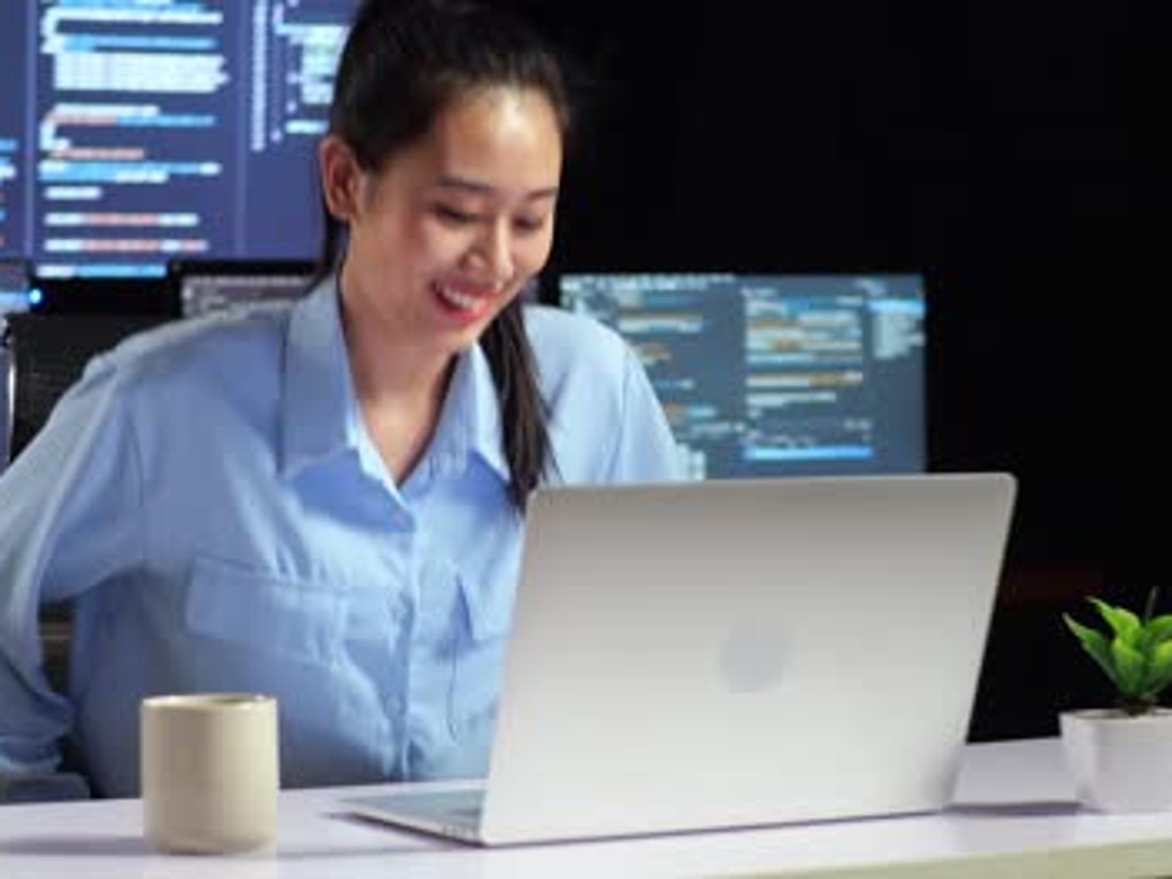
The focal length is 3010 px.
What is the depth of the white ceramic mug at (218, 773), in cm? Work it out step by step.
Edge pixels: (209, 694), (209, 854)
Physical size ≈ 11.5 cm
Size in pixels = 854 - 694 = 160 px
Depth = focal length · physical size / size in pixels = 3010 · 11.5 / 160 = 216.3 cm
